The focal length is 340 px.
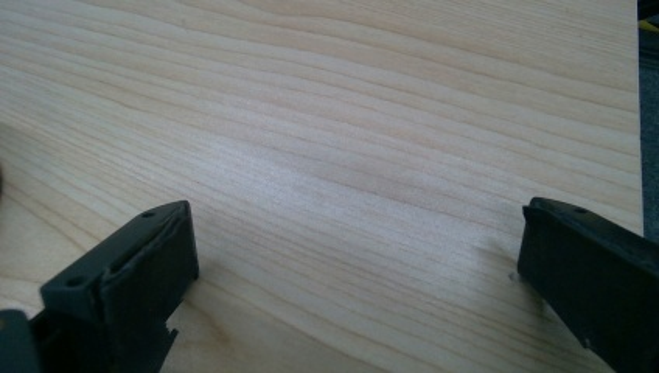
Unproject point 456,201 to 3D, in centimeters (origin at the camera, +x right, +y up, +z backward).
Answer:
(4.0, -0.4, -10.7)

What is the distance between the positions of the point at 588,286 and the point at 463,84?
8.6 cm

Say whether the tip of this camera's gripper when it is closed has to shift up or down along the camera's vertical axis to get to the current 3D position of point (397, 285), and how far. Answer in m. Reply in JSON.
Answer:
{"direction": "down", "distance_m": 0.019}

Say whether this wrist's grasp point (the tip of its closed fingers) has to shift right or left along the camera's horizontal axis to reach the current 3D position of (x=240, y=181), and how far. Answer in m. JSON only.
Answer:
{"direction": "left", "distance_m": 0.038}

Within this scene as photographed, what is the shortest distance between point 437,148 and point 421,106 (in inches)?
0.74

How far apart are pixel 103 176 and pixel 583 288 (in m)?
0.134

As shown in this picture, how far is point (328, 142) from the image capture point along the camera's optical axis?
0.117 m

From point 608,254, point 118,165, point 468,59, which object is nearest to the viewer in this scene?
point 608,254

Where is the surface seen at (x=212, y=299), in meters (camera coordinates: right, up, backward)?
(-0.032, -0.031, -0.093)

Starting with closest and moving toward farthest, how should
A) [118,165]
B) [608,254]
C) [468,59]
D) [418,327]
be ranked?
[608,254], [418,327], [118,165], [468,59]

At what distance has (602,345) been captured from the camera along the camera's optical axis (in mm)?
64

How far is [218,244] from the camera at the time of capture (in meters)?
0.100

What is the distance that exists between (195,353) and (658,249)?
0.102 metres

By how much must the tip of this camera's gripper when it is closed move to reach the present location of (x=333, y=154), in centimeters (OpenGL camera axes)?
(-0.7, 1.9, -0.2)

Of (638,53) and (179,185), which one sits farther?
(638,53)

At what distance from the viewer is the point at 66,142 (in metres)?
0.116

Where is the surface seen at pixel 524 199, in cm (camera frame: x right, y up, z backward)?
(6.3, -0.4, -10.7)

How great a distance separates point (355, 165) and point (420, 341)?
0.056m

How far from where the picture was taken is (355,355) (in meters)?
0.087

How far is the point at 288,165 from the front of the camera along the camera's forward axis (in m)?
0.112

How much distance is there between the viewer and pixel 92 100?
125 mm

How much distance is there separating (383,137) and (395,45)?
0.046 meters

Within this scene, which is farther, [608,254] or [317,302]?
[317,302]

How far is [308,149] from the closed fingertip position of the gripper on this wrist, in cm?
2.6

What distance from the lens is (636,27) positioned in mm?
144

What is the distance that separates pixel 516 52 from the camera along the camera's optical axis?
0.450 feet

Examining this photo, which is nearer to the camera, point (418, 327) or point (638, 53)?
point (418, 327)
